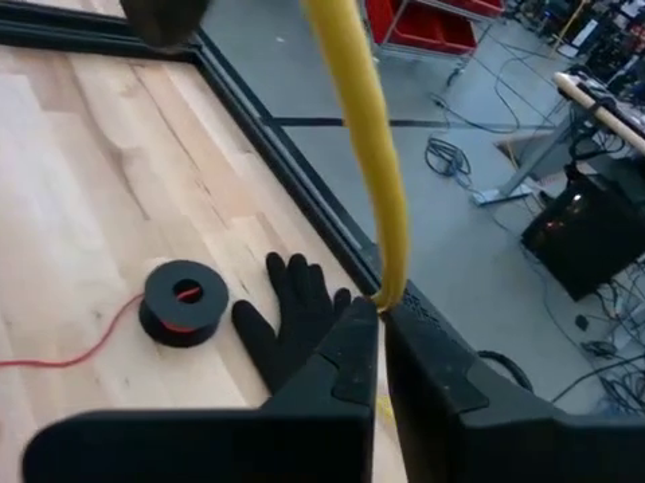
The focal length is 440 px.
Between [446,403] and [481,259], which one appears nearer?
[446,403]

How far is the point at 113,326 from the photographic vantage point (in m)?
0.352

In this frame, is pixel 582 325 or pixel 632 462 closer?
pixel 632 462

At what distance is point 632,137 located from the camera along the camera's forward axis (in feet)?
5.953

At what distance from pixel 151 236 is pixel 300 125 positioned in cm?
188.5

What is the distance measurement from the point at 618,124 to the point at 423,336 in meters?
2.248

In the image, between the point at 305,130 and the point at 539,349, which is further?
the point at 305,130

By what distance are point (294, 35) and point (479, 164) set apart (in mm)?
1522

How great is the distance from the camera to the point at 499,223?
240.8 cm

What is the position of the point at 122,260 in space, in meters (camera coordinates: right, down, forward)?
(-0.178, 0.017, 0.396)

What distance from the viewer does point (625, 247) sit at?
202.9 cm

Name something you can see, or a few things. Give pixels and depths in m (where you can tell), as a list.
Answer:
- yellow cord (359, 121)
- glove (292, 322): 0.407 m
- black spool (184, 301): 0.362 m
- thin red cord (35, 364)

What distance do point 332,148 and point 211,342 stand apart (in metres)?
1.910

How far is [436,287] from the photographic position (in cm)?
180.4

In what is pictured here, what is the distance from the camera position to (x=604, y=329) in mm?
2106

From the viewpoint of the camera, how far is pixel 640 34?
4.097m

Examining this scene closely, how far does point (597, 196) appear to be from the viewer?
2073mm

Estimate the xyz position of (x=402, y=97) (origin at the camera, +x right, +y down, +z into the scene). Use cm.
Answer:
(56.8, -102.0, 306.3)
